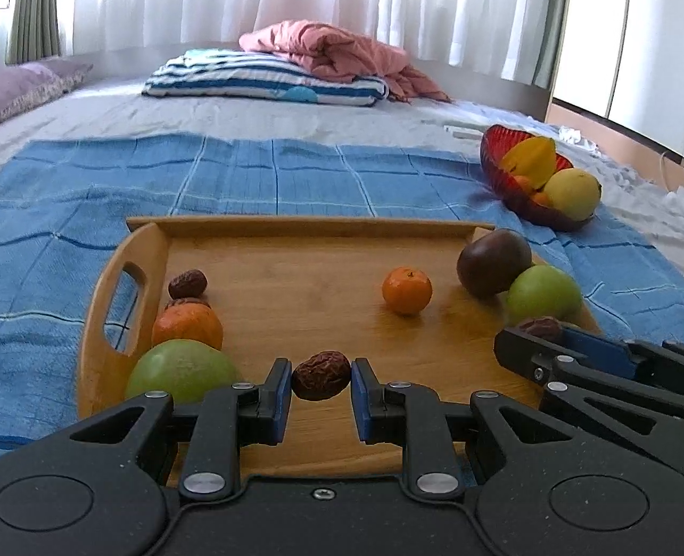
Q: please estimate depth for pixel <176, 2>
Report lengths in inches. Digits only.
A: 47.6
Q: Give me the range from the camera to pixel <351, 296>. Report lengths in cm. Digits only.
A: 30.8
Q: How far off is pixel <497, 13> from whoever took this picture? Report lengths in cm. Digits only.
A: 142.6
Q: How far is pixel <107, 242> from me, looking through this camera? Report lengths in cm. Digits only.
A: 33.0
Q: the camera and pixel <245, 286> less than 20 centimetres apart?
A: no
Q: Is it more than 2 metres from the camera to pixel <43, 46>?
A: no
